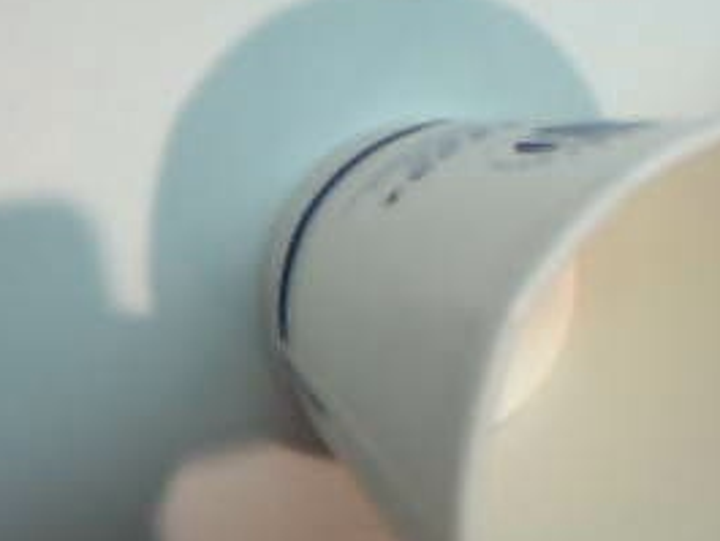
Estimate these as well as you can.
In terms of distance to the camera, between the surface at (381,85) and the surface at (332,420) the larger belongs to the surface at (381,85).
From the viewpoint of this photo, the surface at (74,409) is 176 mm away.
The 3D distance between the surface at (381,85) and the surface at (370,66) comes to 3 mm.
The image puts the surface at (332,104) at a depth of 181 mm.
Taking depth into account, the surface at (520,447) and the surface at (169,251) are 61 mm apart.
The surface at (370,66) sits 182 mm from the camera.
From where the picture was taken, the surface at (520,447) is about 191 mm away.
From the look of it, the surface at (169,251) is 176 mm from the camera.
